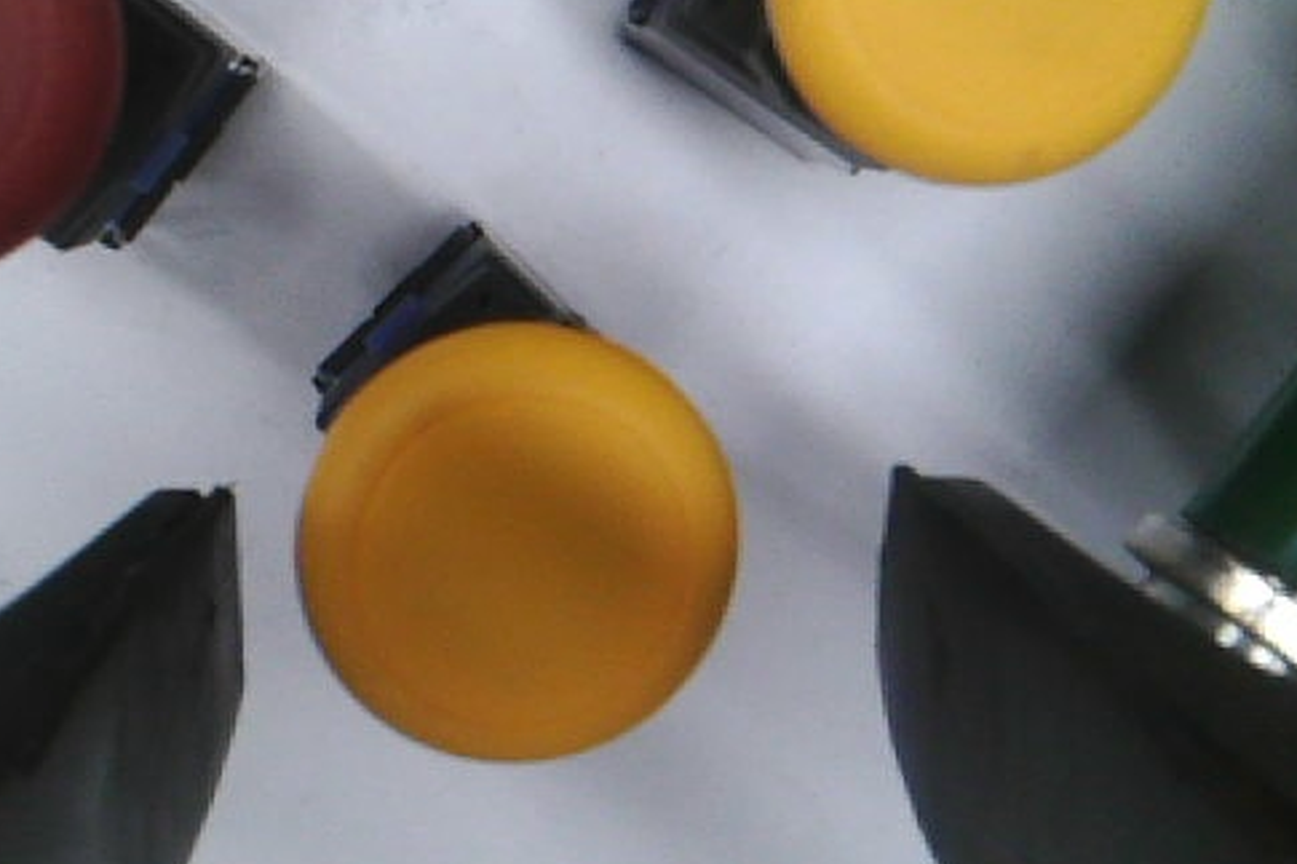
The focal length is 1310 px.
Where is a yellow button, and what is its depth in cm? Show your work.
Pixel: (517, 520)
Edges: (300, 541), (734, 541)
Apparent size = 734 - 300 = 434 px
True size ≈ 3.7 cm
Depth = focal length * true size / apparent size = 1310 * 3.7 / 434 = 11.2 cm
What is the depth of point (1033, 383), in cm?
19.2
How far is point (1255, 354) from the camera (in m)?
0.194
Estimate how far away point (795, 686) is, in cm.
19.5
